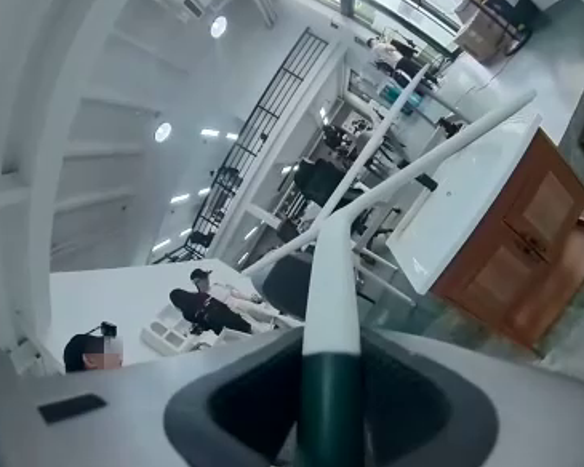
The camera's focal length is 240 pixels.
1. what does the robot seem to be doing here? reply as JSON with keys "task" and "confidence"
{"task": "holding a long-handled tool, possibly for cleaning", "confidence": "low"}
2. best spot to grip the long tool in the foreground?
By the dark green handle section
3. distance from camera to point (279, 307) in m?
about 1.61m
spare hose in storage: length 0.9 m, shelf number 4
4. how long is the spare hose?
The spare hose is 0.9 m long.
5. Measure the straight-line distance from the brown wooden cabinet near (525, 231) to point (375, 11). Measure in m.
about 5.38m
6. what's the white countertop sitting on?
The white countertop is on top of a brown wooden cabinet.
7. How big is the depth gap between point (375, 11) and the brown wooden cabinet near (525, 231) in m?
about 2.95m
8. Measure the straight-line distance from point (120, 304) to point (533, 279). Measure in m.
about 4.66m
